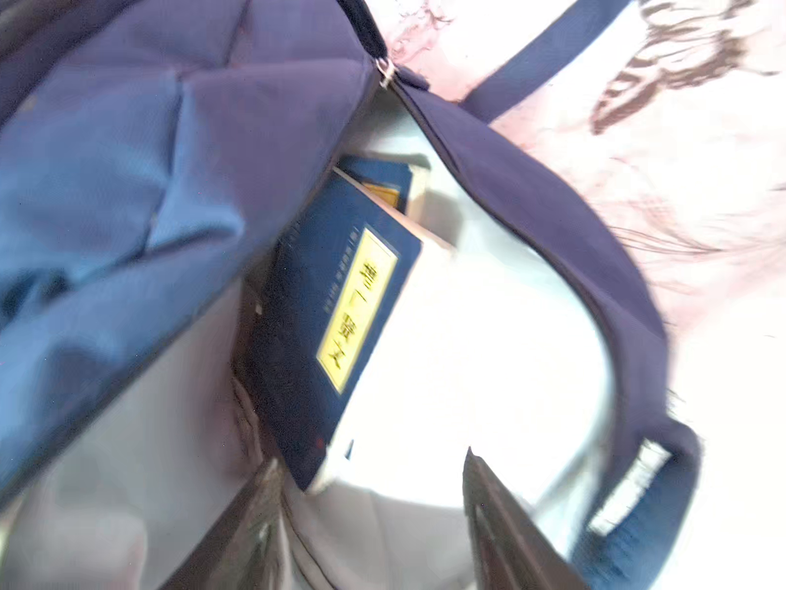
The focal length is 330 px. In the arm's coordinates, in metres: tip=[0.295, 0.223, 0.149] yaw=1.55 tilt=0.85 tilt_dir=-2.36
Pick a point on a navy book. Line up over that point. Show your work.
Navy book: at (305, 358)
Going straight down, the gripper lands at: (510, 390)
Error right in the image: about -0.103 m
Error up in the image: about 0.017 m
Image right, in the arm's axes = (cos(yaw), sin(yaw)) = (cos(1.55), sin(1.55)) = (0.021, 1.000)
Image up, in the arm's axes = (-sin(yaw), cos(yaw)) = (-1.000, 0.021)
Move = error right * image right + error up * image up = -0.103 * (0.021, 1.000) + 0.017 * (-1.000, 0.021) = (-0.019, -0.103) m
New position = tip + move = (0.295, 0.223) + (-0.019, -0.103) = (0.276, 0.120) m
Distance to move = sqrt((-0.019)^2 + (-0.103)^2) = 0.105 m
Lined up before moving (within 0.02 m)? 0.105 >= 0.02, so no
